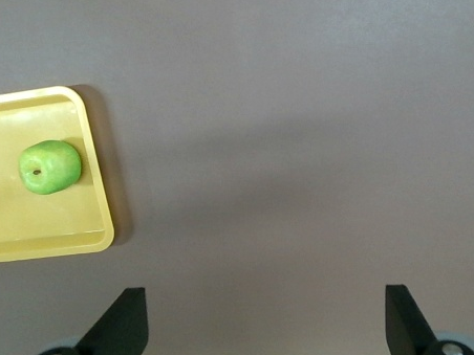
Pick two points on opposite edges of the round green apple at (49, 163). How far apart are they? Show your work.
True size ≈ 7.3 cm
Edges: (42, 143), (58, 190)
Size in the image = √((58 - 42)² + (190 - 143)²) = 50 px
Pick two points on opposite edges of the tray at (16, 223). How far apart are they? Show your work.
True size ≈ 26.2 cm
Edges: (17, 93), (35, 258)
Size in the image = √((35 - 17)² + (258 - 93)²) = 166 px
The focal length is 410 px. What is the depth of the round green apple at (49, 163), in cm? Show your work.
Depth = focal length × true size / size in the image = 410 × 7.3 / 50 = 59.9 cm
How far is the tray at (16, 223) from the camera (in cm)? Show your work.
Depth = focal length × true size / size in the image = 410 × 26.2 / 166 = 64.7 cm
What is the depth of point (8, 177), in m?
0.652
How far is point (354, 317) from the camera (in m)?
0.657
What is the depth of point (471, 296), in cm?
63.3
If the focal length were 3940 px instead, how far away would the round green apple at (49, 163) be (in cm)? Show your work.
Depth = focal length × true size / size in the image = 3940 × 7.3 / 50 = 575.2 cm
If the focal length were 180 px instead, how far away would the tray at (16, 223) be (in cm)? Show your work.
Depth = focal length × true size / size in the image = 180 × 26.2 / 166 = 28.4 cm
